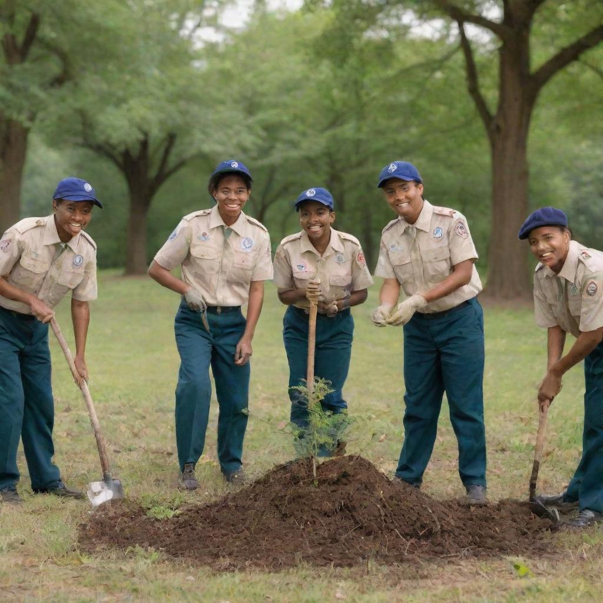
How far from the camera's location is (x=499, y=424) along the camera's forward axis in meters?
8.11

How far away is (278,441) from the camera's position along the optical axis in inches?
287

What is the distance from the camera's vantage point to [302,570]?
4242mm

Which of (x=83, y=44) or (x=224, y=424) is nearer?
(x=224, y=424)

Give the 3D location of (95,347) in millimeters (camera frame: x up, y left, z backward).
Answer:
(-713, 3216, -13547)

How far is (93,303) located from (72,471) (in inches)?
587

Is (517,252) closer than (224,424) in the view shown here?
No

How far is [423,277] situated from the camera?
5562mm

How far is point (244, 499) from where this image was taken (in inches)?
200

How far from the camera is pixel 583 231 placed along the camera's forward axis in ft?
130

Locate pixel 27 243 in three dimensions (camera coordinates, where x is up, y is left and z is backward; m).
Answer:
(0.37, 1.75, -5.52)

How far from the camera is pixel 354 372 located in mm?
11312

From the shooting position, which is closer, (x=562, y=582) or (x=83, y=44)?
(x=562, y=582)

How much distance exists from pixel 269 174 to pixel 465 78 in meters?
15.2

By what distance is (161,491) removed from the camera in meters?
5.69

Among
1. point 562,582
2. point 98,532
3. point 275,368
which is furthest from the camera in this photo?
point 275,368

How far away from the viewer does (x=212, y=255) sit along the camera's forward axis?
19.7 feet

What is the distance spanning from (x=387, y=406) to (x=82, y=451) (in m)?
3.38

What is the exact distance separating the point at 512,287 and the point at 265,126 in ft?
51.3

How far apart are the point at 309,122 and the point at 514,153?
15.7 m

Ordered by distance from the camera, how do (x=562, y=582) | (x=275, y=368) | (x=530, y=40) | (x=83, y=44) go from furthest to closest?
(x=530, y=40)
(x=83, y=44)
(x=275, y=368)
(x=562, y=582)

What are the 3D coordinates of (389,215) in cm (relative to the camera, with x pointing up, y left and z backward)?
(378, -386, -3800)

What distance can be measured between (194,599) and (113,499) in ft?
5.20
